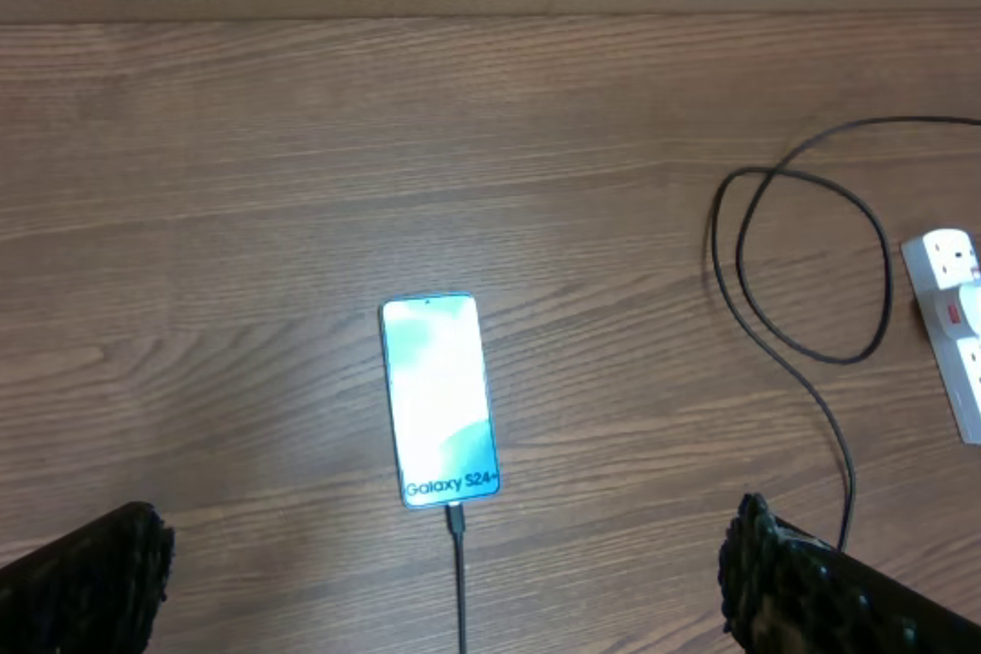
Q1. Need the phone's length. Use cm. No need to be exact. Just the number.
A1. 16

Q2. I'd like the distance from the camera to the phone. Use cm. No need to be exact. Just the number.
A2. 46

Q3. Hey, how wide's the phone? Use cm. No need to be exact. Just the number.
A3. 8

